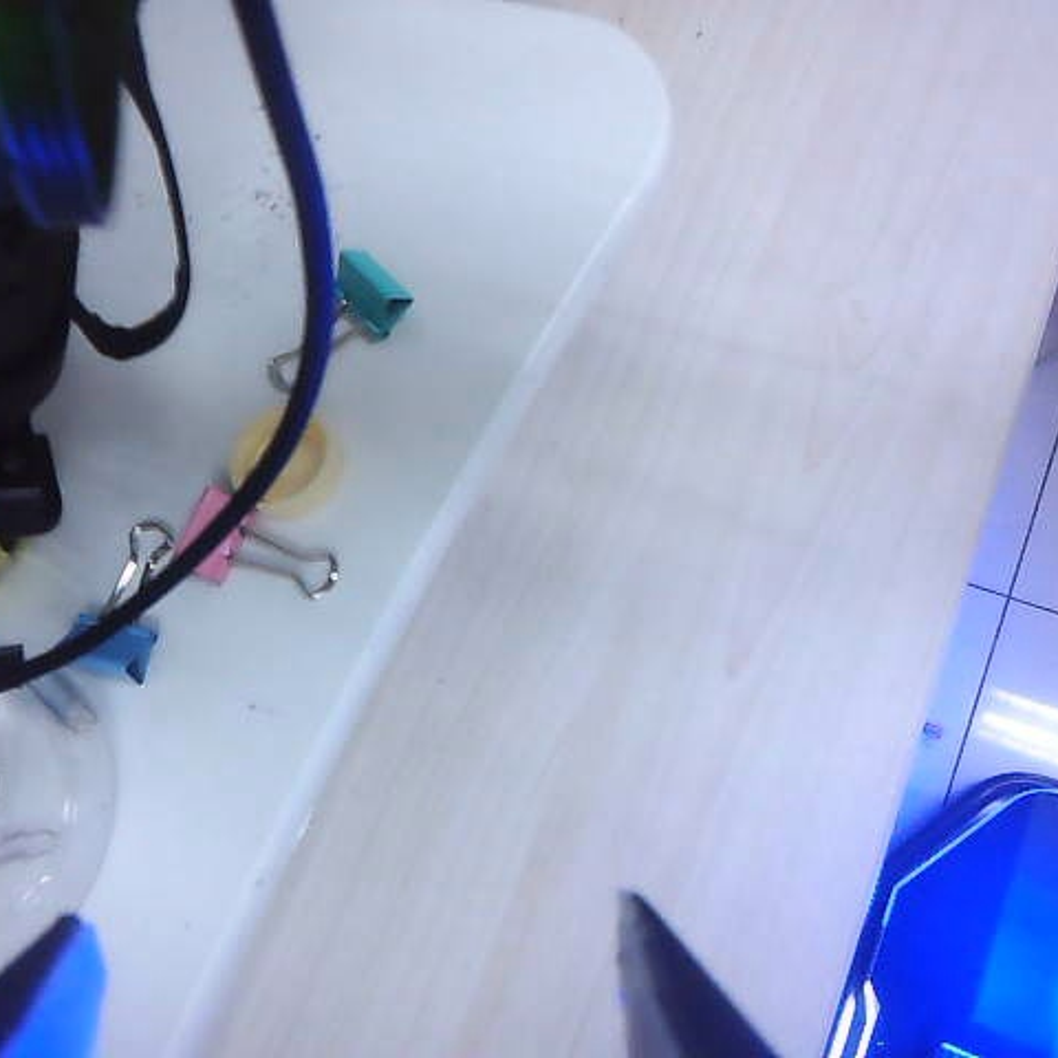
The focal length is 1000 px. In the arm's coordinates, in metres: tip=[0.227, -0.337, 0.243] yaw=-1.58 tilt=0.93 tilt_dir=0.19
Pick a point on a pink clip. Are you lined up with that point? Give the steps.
Pink clip: at (214, 571)
Going straight down, the gripper lands at: (610, 954)
Error right in the picture ≈ -0.107 m
Error up in the picture ≈ 0.105 m
Picture right, in the arm's axes = (cos(yaw), sin(yaw)) = (cos(-1.58), sin(-1.58)) = (-0.009, -1.000)
Picture up, in the arm's axes = (-sin(yaw), cos(yaw)) = (1.000, -0.009)
Move = error right * picture right + error up * picture up = -0.107 * (-0.009, -1.000) + 0.105 * (1.000, -0.009) = (0.106, 0.106) m
New position = tip + move = (0.227, -0.337) + (0.106, 0.106) = (0.333, -0.231) m
Length of the move = sqrt(0.106^2 + 0.106^2) = 0.150 m
Lined up (within 0.02 m)? 0.150 >= 0.02, so no
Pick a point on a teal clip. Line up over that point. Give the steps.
Teal clip: at (371, 292)
Going straight down, the gripper lands at: (610, 954)
Error right in the picture ≈ -0.058 m
Error up in the picture ≈ 0.191 m
Picture right, in the arm's axes = (cos(yaw), sin(yaw)) = (cos(-1.58), sin(-1.58)) = (-0.009, -1.000)
Picture up, in the arm's axes = (-sin(yaw), cos(yaw)) = (1.000, -0.009)
Move = error right * picture right + error up * picture up = -0.058 * (-0.009, -1.000) + 0.191 * (1.000, -0.009) = (0.192, 0.056) m
New position = tip + move = (0.227, -0.337) + (0.192, 0.056) = (0.419, -0.281) m
Length of the move = sqrt(0.192^2 + 0.056^2) = 0.200 m
Already lined up (within 0.02 m)? 0.200 >= 0.02, so no
